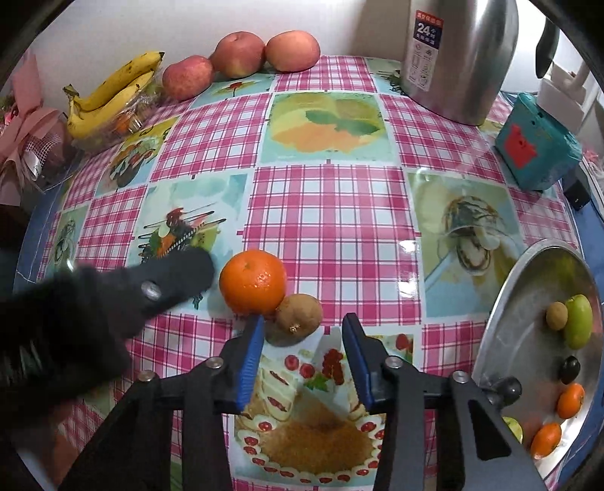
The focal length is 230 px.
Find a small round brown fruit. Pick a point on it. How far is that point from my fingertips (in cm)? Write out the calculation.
Where the fingertips would meet: pixel (303, 323), depth ~ 12.9 cm
Small round brown fruit: pixel (298, 316), depth ~ 11.8 cm
Forward = object depth - fingertip depth = 11.8 - 12.9 = -1.1 cm
Right of the fingertips ~ -0.2 cm
Down from the fingertips ~ -0.7 cm
Distance = sqrt(forward**2 + right**2 + down**2) = sqrt((-1.1)**2 + (-0.2)**2 + (-0.7)**2) = 1.3 cm
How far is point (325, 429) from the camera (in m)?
0.115
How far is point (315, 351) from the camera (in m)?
0.133
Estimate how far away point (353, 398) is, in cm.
12.0
